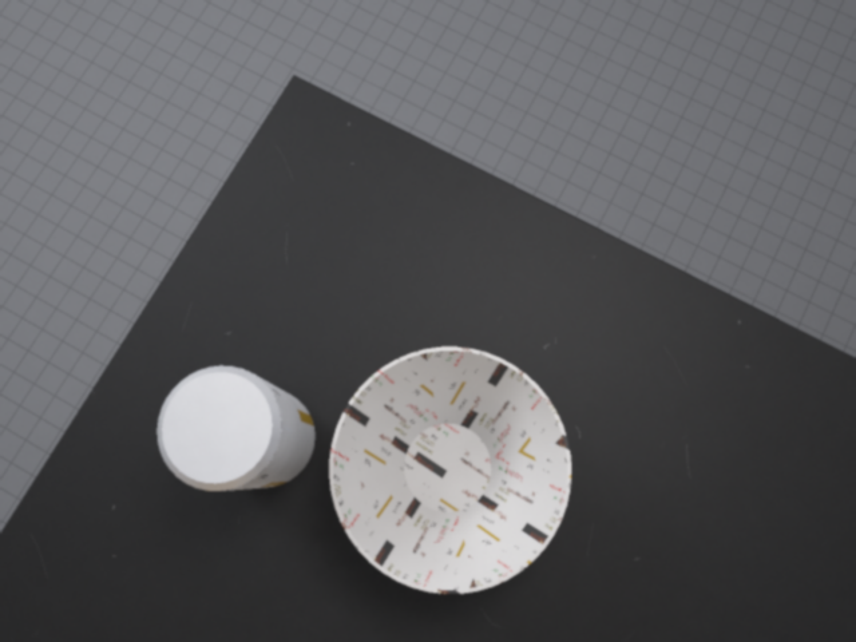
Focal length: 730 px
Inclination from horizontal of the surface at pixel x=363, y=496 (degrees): 62
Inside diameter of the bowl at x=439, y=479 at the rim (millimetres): 137
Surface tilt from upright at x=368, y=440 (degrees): 29
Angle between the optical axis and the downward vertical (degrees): 12
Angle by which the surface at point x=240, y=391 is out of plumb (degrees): 90
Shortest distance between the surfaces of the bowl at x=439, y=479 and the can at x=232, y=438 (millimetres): 22
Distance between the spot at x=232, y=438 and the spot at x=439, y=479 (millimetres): 163
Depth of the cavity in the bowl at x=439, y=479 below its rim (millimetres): 71
